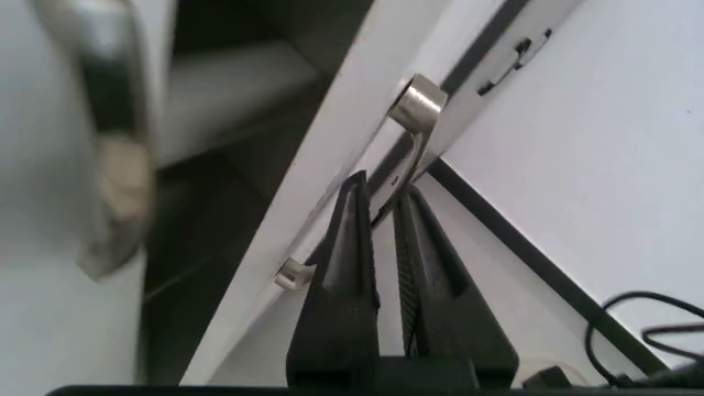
Prompt: Any idea how far point (x=681, y=112) is from point (x=482, y=196)? Give it in centimetres. Use a full sentence.
Response: The real-world distance between point (x=681, y=112) and point (x=482, y=196) is approximately 51.8 centimeters.

Prompt: What's the range from the camera to point (x=659, y=85)? Give it in centimetres. Use a full sentence.
Response: The depth of point (x=659, y=85) is 88.1 centimeters.

Prompt: How far back from the lens is point (x=696, y=107)? Give it in centimetres. Use a full sentence.
Response: Point (x=696, y=107) sits 81.4 centimeters from the camera.

Prompt: Is it the case that point (x=559, y=99) lies farther from the camera than point (x=482, y=196)? Write 1 for yes and 0 for no.
Response: 0

Prompt: What distance is point (x=641, y=48) from the camera at? Give it in centimetres. Use a full sentence.
Response: The depth of point (x=641, y=48) is 87.5 centimeters.

Prompt: I want to know how far point (x=697, y=108) is from the camera. Give it in centimetres. Use a full sentence.
Response: Seen from the camera, point (x=697, y=108) lies at a depth of 81.4 centimeters.

Prompt: distance point (x=641, y=48) and point (x=559, y=99)
Give it in centimetres. Use a full sentence.
Response: From point (x=641, y=48) to point (x=559, y=99) it is 20.3 centimeters.

